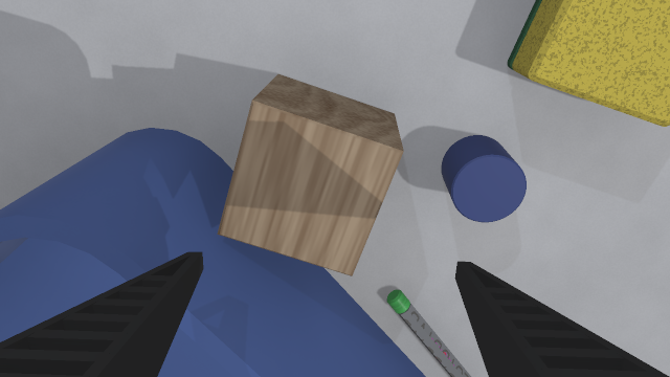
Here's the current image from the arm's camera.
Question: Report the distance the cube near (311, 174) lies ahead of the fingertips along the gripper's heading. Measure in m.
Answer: 0.030 m.

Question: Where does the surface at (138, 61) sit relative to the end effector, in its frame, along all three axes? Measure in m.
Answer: 0.081 m to the left, then 0.050 m up, then 0.083 m forward.

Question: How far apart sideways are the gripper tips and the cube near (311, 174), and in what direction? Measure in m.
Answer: 0.007 m to the left.

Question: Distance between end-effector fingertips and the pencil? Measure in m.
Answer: 0.121 m.

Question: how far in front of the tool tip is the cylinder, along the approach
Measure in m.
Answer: 0.052 m.

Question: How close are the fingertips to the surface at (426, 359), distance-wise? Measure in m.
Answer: 0.144 m.

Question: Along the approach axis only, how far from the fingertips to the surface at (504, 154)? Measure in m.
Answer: 0.055 m.

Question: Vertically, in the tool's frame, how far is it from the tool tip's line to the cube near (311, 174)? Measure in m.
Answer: 0.018 m up.

